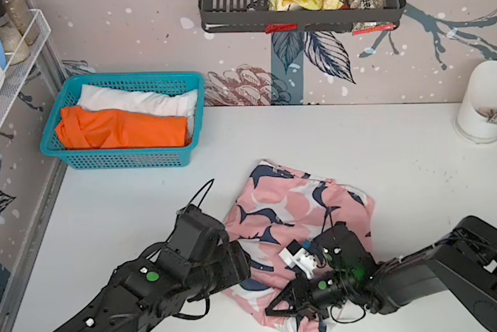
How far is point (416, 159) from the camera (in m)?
1.13
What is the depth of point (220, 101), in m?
1.27
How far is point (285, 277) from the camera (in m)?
0.92
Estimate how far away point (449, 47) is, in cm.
117.4
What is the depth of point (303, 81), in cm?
123.8
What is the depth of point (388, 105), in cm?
127.9
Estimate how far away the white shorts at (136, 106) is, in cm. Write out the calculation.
Opposite edges: (76, 102), (195, 109)
True size ~ 30.2 cm
Size in the image = sqrt((195 - 76)**2 + (109 - 102)**2) = 119 px
Focal length ~ 460 px
Distance = focal length * true size / size in the image = 460 * 30.2 / 119 = 116.7 cm
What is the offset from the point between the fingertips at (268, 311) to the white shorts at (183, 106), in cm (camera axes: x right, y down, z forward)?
-21.1, -41.1, 26.4
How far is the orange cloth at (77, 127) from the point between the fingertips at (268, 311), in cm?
61.0
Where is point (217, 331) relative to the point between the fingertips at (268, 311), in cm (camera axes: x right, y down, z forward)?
-9.8, 4.0, 0.3
